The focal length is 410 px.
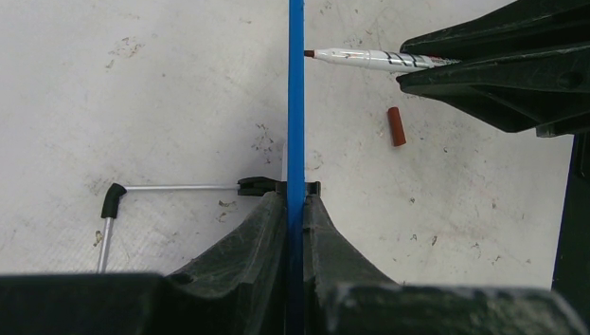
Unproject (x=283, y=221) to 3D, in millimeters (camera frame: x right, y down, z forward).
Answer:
(-3, 16, 121)

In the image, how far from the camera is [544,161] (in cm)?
49.4

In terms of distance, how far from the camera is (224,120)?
36.2cm

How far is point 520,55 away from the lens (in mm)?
190

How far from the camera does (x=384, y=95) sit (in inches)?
17.11

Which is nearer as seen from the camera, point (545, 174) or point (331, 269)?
point (331, 269)

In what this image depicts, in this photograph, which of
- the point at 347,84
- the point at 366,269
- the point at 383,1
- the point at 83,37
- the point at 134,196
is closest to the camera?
the point at 366,269

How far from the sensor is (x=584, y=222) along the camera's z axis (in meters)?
0.49

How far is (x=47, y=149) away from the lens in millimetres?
307

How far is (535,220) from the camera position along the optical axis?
0.46 m

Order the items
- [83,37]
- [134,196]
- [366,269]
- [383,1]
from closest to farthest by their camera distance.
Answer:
[366,269] → [134,196] → [83,37] → [383,1]

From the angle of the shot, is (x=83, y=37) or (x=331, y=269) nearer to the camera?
(x=331, y=269)

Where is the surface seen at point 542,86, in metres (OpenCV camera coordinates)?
(0.116, -0.038, 0.187)

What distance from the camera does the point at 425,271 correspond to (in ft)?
1.28

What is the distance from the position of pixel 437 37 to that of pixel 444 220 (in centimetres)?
25.0

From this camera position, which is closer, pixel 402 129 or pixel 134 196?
pixel 134 196

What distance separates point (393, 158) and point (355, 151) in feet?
0.14

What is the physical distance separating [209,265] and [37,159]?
0.914ft

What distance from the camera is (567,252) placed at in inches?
18.20

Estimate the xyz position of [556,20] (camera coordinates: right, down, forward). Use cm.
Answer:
(12.5, -7.0, 18.8)

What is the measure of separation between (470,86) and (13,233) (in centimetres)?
30.6

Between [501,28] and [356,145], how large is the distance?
0.706 feet

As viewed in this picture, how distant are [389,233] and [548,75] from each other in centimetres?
23.1
